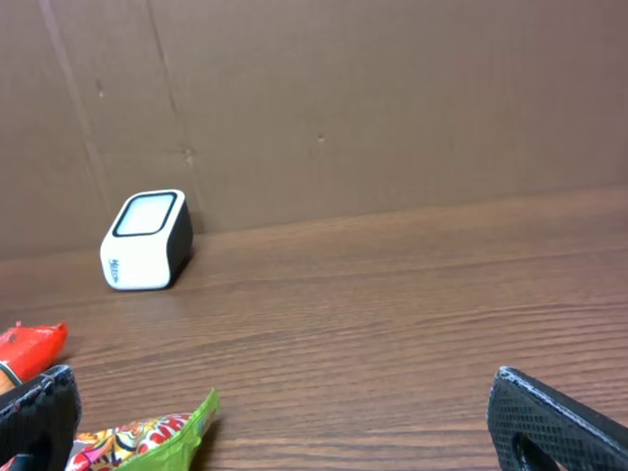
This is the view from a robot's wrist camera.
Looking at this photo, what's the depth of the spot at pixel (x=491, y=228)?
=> About 0.546 m
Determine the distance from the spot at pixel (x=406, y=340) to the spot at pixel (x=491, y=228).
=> About 0.241 m
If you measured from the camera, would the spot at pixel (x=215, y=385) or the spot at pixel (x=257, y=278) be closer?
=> The spot at pixel (x=215, y=385)
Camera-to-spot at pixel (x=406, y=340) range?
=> About 0.378 m
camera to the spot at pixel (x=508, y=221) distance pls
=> About 0.554 m
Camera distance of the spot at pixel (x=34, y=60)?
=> About 0.545 m
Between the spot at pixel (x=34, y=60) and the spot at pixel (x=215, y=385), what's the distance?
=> About 0.509 m
